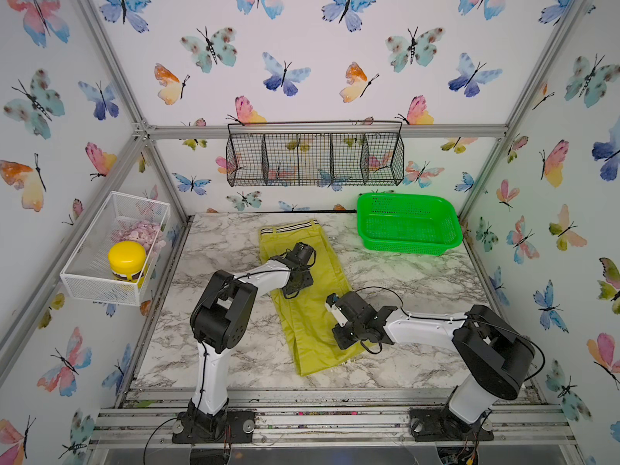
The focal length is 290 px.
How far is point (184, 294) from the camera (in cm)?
101.0
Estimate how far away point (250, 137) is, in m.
0.949
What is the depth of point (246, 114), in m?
0.940
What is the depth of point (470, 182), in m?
1.141
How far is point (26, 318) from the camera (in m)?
0.525
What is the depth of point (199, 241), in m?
1.168
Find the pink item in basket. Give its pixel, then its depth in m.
(150, 235), 0.700 m
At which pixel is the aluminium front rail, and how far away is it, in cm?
(140, 416), 78.1 cm
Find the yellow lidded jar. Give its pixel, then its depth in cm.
(126, 258), 64.4 cm
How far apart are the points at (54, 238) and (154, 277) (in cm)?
43.3
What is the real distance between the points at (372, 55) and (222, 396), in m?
0.964
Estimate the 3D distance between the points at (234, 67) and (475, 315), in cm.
86.6
